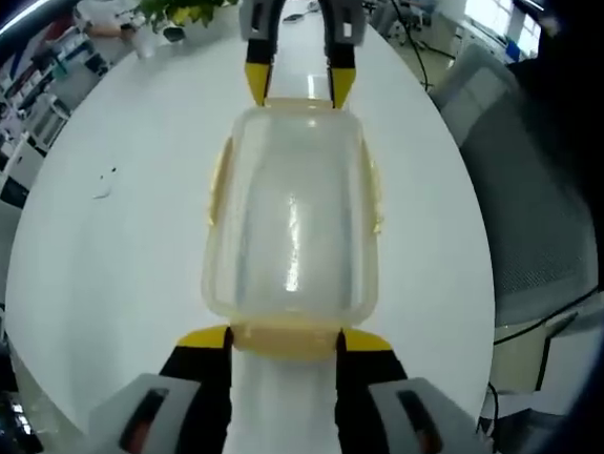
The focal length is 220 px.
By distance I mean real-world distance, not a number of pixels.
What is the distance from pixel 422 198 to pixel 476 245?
10.0 cm

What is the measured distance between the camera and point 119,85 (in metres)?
0.447

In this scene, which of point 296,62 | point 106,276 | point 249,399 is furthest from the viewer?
point 296,62

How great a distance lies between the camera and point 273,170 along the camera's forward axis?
0.208 metres

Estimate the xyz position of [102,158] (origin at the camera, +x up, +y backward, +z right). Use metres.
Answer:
(0.142, -0.300, -0.405)

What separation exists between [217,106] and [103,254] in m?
0.303

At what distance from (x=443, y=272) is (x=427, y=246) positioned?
3.7 centimetres

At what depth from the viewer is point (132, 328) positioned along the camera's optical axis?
0.619 feet

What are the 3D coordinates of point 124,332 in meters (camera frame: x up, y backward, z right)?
(-0.133, -0.185, -0.216)

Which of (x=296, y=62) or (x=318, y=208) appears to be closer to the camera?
(x=318, y=208)

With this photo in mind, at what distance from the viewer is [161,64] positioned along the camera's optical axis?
0.453 meters

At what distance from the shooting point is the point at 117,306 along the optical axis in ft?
0.648

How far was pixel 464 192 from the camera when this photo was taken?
251mm

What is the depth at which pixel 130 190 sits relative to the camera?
0.262 metres

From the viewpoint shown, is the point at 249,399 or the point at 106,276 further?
the point at 106,276

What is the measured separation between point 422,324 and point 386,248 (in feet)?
0.305

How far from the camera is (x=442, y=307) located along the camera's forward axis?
0.197m

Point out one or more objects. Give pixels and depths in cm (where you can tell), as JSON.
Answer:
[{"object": "clear container", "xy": [291, 228]}, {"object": "white desk", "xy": [109, 270], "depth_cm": 21.5}]
